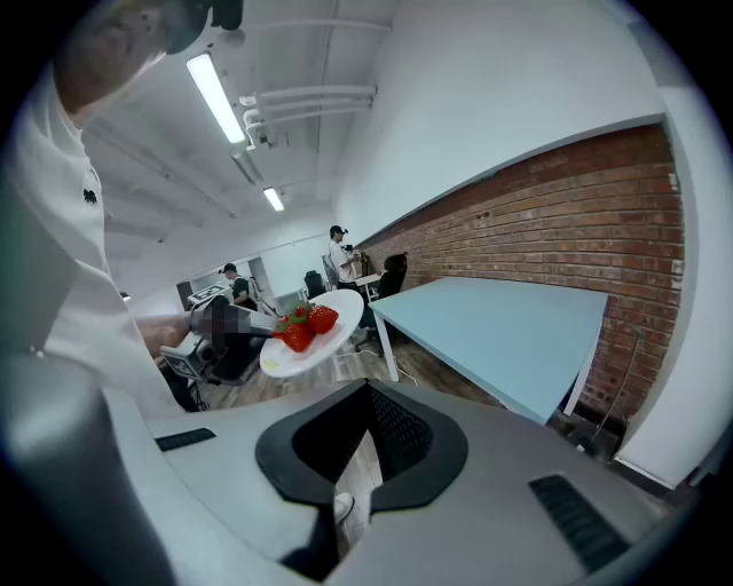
[request] Say whether the surface at (462, 272) is located less than 0.71m from the camera that shot this.
[reply] nope
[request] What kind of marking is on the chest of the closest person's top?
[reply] A small dark logo
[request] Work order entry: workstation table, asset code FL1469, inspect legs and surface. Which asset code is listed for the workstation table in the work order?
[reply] The listed asset code is FL1469.
[request] Would you say the surface at (318, 145) lies more than 1m from where the camera is?
[reply] yep
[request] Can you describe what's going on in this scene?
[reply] A fisheye view shows a white-walled room with pipes and strip lights overhead, where a gripper holds strawberries by a white plate. A large pale blue table stands to the right, and a few people are around, including some working in the background.
[request] Give me the depth of the table at (504, 333). Report lengths in meters. Just the number.
[reply] 0.48
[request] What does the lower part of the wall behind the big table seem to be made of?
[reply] It seems to be made of brick.
